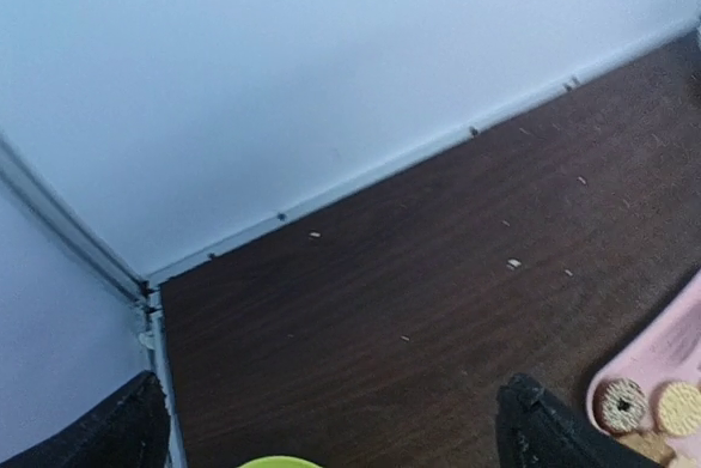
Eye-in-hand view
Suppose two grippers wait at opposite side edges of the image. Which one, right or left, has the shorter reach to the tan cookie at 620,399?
right

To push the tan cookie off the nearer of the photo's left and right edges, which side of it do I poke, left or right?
left

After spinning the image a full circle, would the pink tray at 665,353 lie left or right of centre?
right

